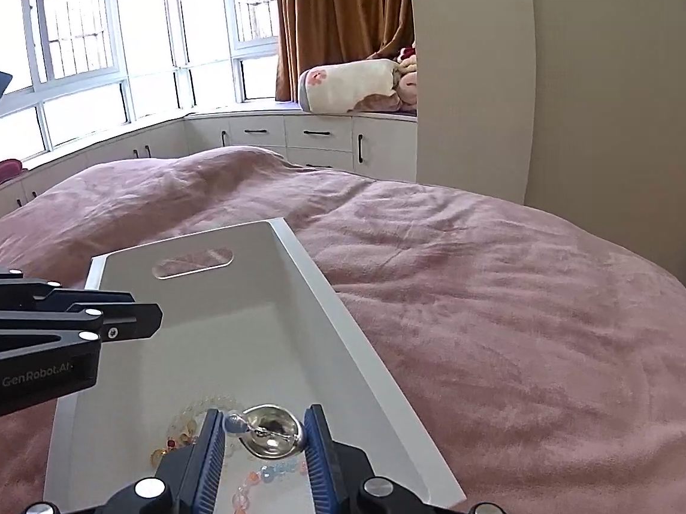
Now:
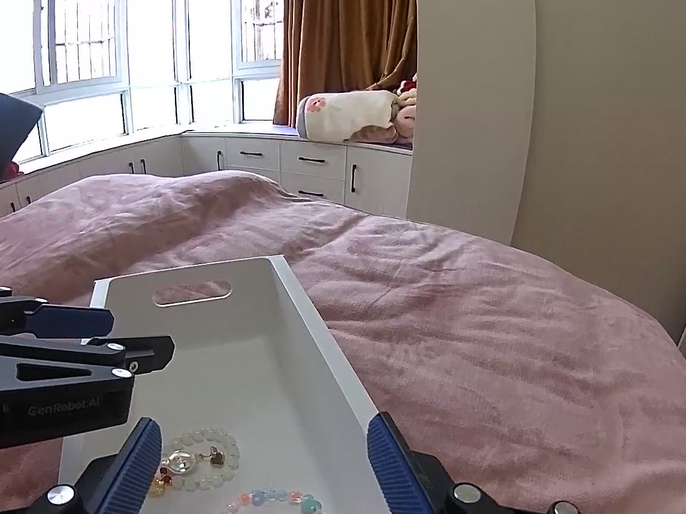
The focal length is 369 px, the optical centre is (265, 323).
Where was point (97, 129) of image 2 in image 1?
[99, 120]
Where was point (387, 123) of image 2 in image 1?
[390, 91]
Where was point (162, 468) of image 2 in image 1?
[170, 440]
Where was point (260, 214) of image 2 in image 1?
[265, 185]
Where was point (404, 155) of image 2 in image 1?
[409, 122]
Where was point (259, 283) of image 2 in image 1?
[261, 248]
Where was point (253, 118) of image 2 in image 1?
[255, 97]
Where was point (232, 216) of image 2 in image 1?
[236, 189]
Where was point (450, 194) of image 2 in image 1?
[458, 158]
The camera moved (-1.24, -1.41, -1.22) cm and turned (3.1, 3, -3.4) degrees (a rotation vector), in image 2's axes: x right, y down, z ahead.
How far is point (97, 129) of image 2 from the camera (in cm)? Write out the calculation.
Match in image 1: (99, 120)
Lens distortion: too large to triangulate
Estimated depth ~ 213.5 cm
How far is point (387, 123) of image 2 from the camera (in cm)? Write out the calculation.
Match in image 1: (390, 91)
Lens distortion: too large to triangulate
Estimated depth ~ 132.4 cm
